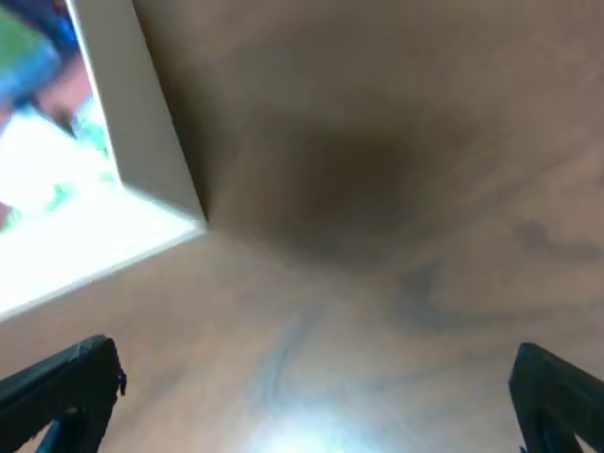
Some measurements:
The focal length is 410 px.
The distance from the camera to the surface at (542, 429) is 8.2 cm.
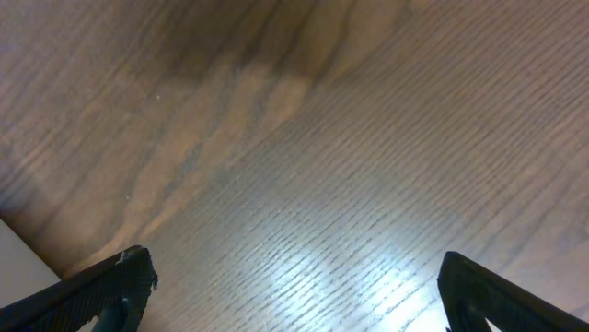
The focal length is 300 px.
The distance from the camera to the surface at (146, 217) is 19.7 cm.
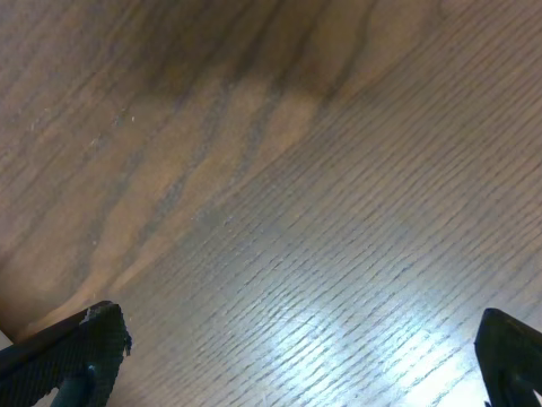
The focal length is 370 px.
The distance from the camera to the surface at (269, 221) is 19.0 cm.
